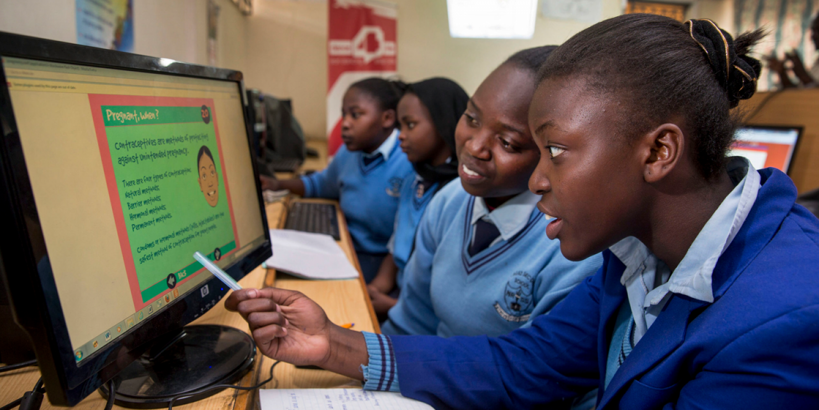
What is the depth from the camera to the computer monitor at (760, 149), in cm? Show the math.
Opposite edges: (730, 149), (796, 149)
Actual size parallel to the image plane ≈ 29.5 cm
Size in pixels = 796 - 730 = 66 px
Focal length ≈ 450 px
Distance from the camera = focal length × actual size / size in pixels = 450 × 29.5 / 66 = 201.1 cm
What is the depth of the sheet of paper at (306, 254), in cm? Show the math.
Opposite edges: (265, 261), (359, 274)
Actual size parallel to the image plane ≈ 25.0 cm
Size in pixels = √((359 - 265)² + (274 - 261)²) = 95 px
Distance from the camera = focal length × actual size / size in pixels = 450 × 25.0 / 95 = 118.4 cm
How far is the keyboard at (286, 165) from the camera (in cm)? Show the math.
Opposite edges: (266, 161), (302, 161)
Actual size parallel to the image plane ≈ 20.1 cm
Size in pixels = 302 - 266 = 36 px
Distance from the camera = focal length × actual size / size in pixels = 450 × 20.1 / 36 = 251.2 cm
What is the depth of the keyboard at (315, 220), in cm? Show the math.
Opposite edges: (286, 220), (339, 233)
Actual size parallel to the image plane ≈ 20.1 cm
Size in pixels = √((339 - 286)² + (233 - 220)²) = 55 px
Distance from the camera = focal length × actual size / size in pixels = 450 × 20.1 / 55 = 164.5 cm
